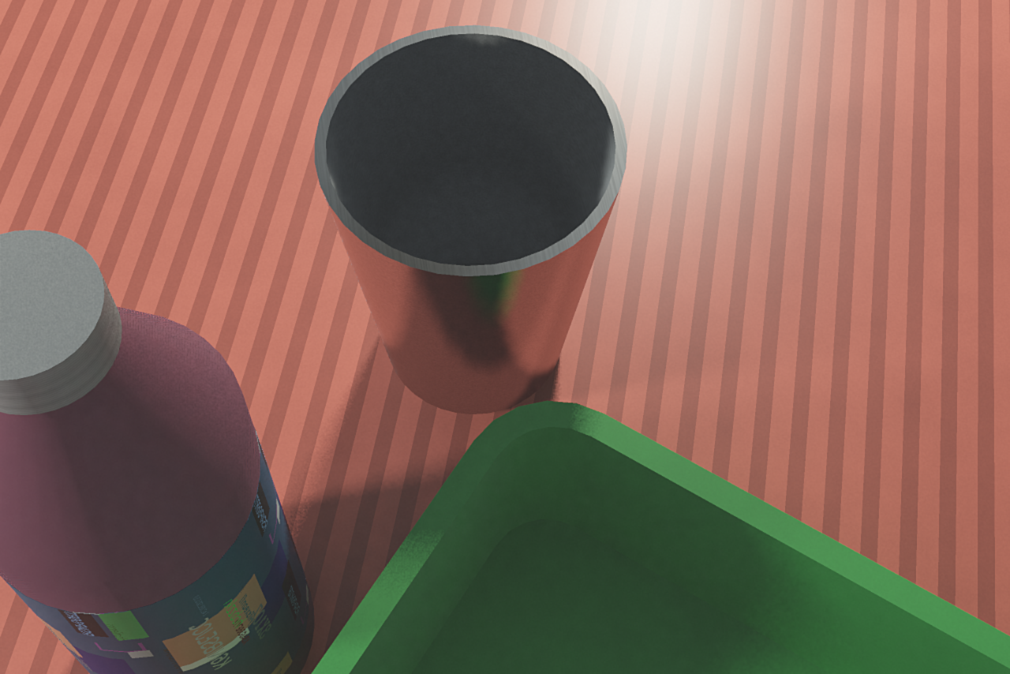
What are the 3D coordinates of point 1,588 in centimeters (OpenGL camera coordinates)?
(-14.6, -7.3, -39.5)

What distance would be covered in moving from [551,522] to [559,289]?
0.082m

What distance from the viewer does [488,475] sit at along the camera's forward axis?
0.347 meters

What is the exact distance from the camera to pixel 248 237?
45.6 centimetres

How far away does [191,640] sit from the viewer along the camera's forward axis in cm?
30.8

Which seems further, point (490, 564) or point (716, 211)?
point (716, 211)

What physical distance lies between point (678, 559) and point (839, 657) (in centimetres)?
5.0

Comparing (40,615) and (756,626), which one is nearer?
(40,615)

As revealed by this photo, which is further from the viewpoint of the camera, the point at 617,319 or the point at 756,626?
the point at 617,319

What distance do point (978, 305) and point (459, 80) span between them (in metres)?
0.190

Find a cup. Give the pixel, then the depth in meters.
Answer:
[471,192], 0.420 meters

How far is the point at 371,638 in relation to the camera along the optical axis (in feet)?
1.055

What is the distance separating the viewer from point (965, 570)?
40.1cm

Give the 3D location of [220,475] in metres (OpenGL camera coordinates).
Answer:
(-0.057, -0.028, -0.272)

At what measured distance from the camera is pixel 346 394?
16.83 inches

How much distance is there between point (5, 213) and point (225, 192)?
0.074m

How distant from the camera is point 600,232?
1.149 feet

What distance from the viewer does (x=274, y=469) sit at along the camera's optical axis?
0.414 metres
